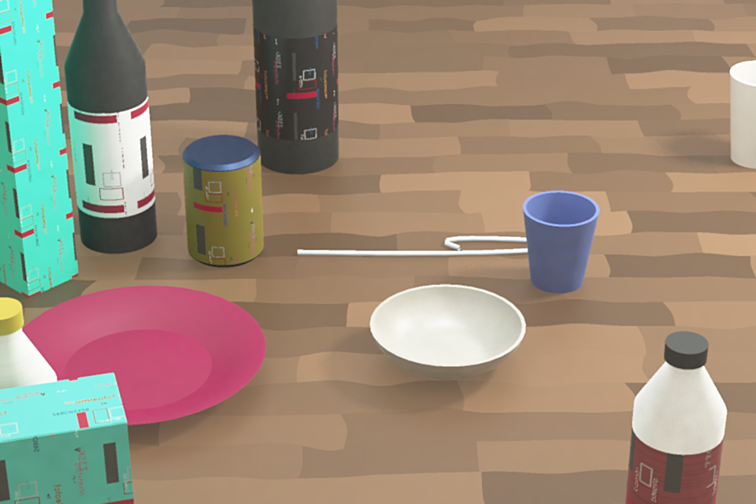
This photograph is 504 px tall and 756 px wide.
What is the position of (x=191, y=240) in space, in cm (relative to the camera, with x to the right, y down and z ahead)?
(-17.9, -1.1, 165.0)

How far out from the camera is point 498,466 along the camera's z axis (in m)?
1.371

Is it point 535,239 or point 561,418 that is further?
point 535,239

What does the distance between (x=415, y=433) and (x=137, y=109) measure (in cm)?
43.5

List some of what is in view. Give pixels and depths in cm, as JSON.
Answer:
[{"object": "cup", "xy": [559, 239], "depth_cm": 157.0}, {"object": "plate", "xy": [153, 347], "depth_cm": 151.8}]

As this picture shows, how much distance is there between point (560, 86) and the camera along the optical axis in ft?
6.655

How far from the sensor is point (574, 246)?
62.12 inches

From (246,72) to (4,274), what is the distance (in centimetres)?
54.2

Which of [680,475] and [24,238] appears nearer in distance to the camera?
[680,475]

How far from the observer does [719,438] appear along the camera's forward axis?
1.213 m

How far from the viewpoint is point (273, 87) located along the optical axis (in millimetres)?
1782

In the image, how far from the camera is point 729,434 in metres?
1.410

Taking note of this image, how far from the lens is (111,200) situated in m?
1.645

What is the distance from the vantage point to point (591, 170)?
1.834 metres

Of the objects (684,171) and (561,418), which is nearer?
(561,418)

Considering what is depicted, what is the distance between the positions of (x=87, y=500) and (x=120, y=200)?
0.532 meters

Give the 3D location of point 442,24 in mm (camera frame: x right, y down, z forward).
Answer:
(82, -291, 2198)

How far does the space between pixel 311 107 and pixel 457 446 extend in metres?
0.519
